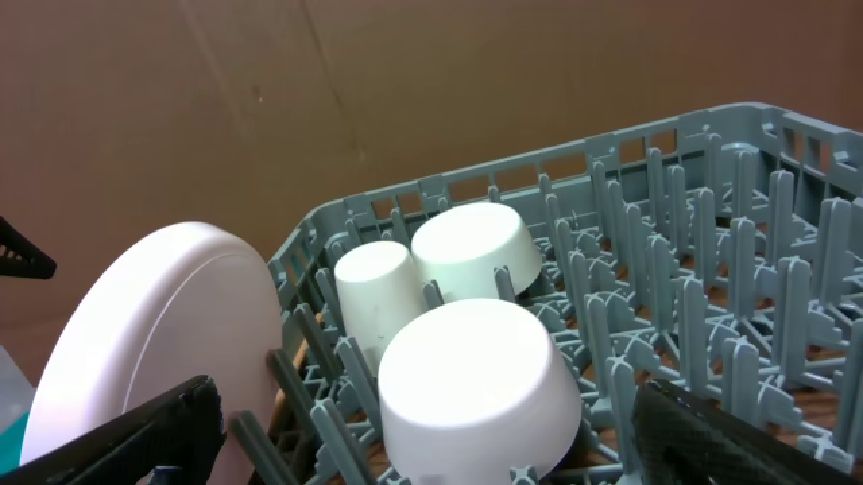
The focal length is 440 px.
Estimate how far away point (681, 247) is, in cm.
39.3
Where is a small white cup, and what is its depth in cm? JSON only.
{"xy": [379, 283], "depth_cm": 30.3}
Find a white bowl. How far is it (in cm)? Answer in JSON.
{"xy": [478, 388], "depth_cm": 21.1}
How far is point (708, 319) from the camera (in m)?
0.31
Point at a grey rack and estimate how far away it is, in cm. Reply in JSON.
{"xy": [735, 200], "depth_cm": 40.8}
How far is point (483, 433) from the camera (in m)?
0.20
